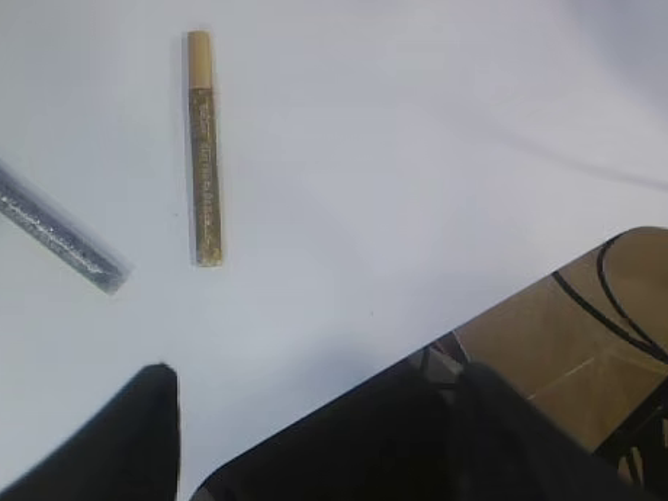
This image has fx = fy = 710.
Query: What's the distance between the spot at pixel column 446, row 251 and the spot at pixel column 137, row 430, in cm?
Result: roughly 36.2 centimeters
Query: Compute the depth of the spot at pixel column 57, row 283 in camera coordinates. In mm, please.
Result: roughly 373 millimeters
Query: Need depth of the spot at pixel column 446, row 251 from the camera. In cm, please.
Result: roughly 44.2 centimeters
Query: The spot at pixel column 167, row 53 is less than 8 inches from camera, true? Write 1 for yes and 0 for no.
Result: 0
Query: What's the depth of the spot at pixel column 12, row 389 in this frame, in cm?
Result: roughly 36.6 centimeters
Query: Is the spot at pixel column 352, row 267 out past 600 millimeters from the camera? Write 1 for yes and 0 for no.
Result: 0
